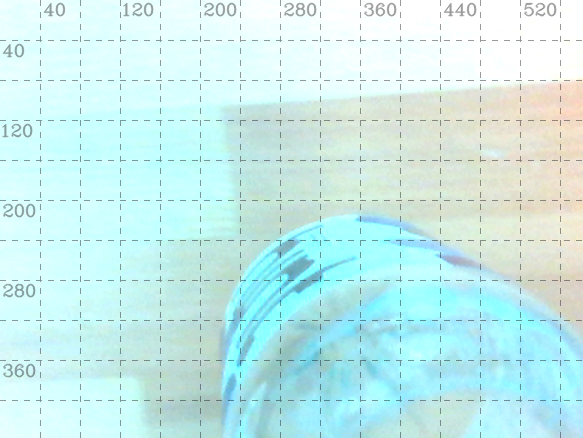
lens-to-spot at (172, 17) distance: 368 millimetres
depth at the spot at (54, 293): 363 millimetres
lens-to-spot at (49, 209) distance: 363 millimetres
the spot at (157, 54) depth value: 367 millimetres
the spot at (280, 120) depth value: 372 millimetres
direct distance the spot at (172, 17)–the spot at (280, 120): 49 millimetres
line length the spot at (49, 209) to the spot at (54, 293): 27 millimetres
